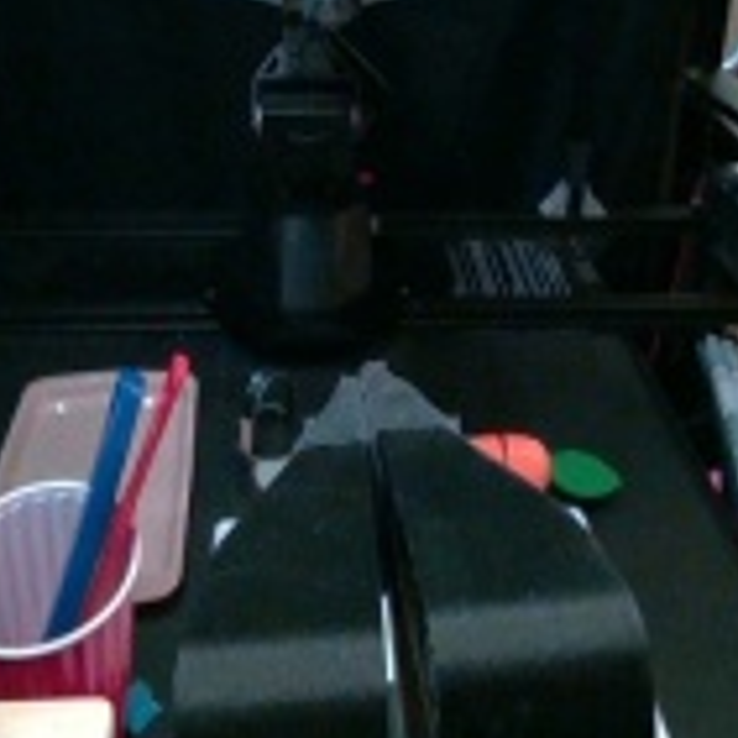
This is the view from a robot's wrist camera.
Camera distance of the spot at 96,672, in centimeters? Tell me briefly.
=> About 39.0 cm from the camera.
So how much further back is the spot at 641,196 than the spot at 248,484, then, in centimeters? Tell me briefly.
=> Something like 33.7 cm.
Estimate the camera's range to the spot at 615,227. [centimeters] Answer in a sentence.
=> It's 91.8 cm away.
What's the distance from my viewpoint to the spot at 143,232, in centimeters? Tell me briefly.
=> 93.4 cm from the camera.
